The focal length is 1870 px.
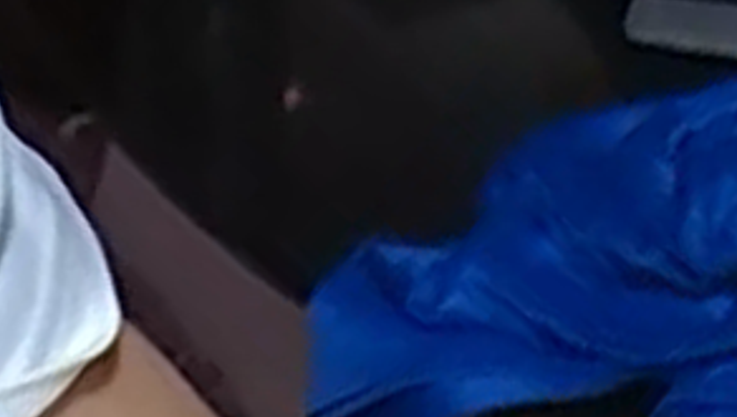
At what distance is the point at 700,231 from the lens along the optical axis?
0.758 m

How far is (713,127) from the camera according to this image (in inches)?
31.23

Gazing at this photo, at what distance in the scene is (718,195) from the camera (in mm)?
761

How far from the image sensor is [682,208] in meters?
0.764

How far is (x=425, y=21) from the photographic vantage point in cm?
101.5

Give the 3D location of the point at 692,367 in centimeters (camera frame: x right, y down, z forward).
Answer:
(13.5, 6.6, 76.9)

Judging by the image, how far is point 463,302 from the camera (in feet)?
2.534

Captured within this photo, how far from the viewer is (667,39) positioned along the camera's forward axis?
971 mm

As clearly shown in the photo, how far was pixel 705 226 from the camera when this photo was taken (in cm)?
75.7

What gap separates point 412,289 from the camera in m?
0.773

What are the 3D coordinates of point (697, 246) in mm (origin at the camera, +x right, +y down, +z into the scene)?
(136, 15, 764)
